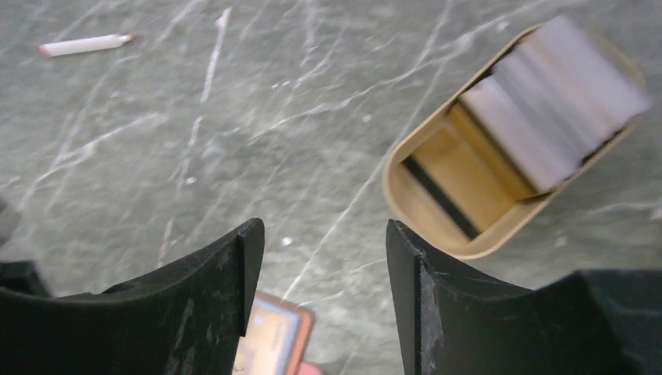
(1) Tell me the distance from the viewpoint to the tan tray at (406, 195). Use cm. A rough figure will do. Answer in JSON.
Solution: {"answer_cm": 29}
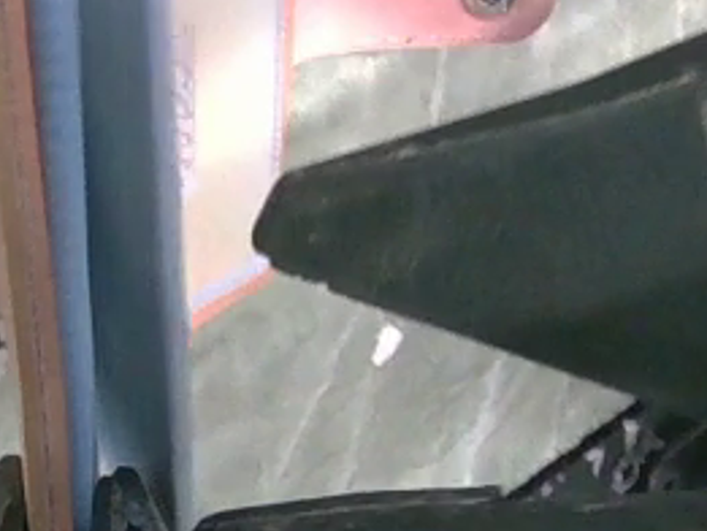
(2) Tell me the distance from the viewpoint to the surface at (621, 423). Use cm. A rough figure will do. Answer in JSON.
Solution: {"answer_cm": 39}
